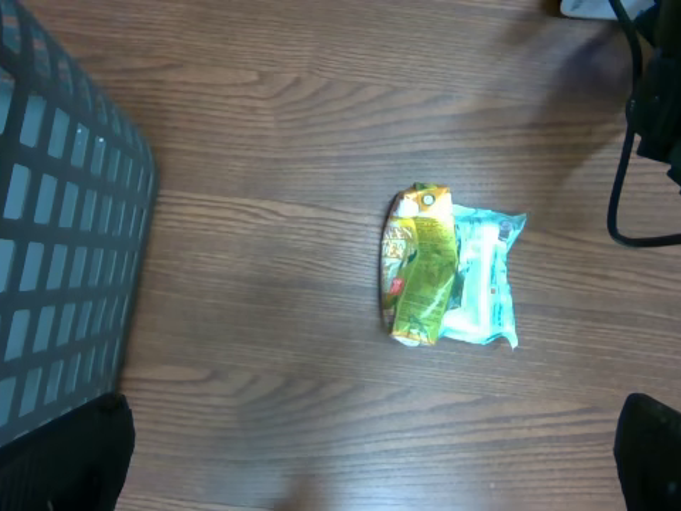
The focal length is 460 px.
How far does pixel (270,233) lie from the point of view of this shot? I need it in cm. 43.9 cm
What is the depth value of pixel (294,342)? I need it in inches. 17.1 in
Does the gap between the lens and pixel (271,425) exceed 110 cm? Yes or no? no
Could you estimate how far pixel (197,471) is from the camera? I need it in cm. 43.1 cm
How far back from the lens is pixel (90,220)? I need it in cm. 31.1 cm
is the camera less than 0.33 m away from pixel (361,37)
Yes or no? no
